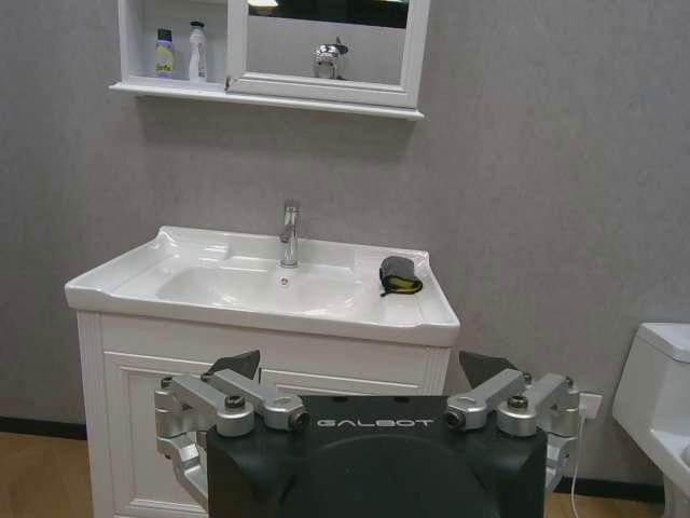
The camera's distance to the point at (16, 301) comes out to 132.8 cm.
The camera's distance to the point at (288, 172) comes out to 117.6 cm.
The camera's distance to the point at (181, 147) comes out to 116.8 cm.
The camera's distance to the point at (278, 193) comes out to 119.6 cm.
